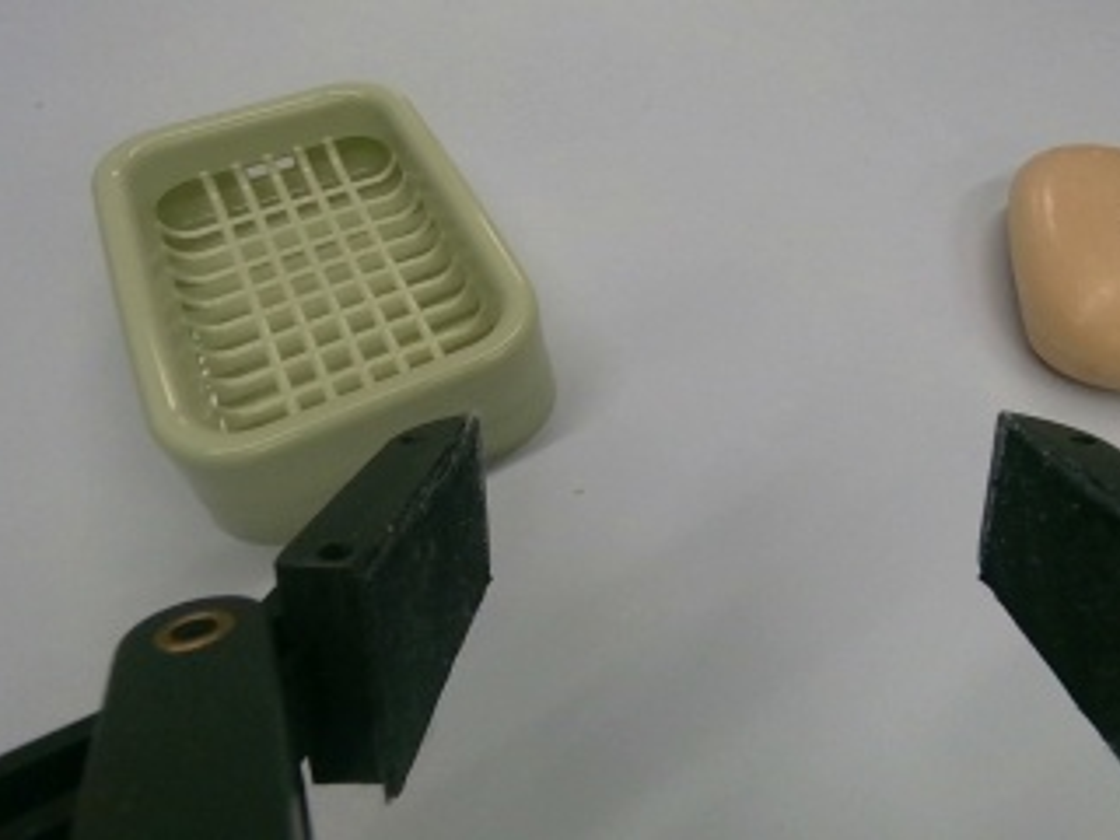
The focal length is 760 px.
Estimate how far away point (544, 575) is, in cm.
17.0
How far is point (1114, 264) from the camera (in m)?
0.20
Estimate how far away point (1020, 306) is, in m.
0.21
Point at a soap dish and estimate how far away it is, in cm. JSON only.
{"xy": [323, 295], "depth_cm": 19.5}
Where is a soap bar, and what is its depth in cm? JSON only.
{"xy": [1118, 264], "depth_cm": 20.0}
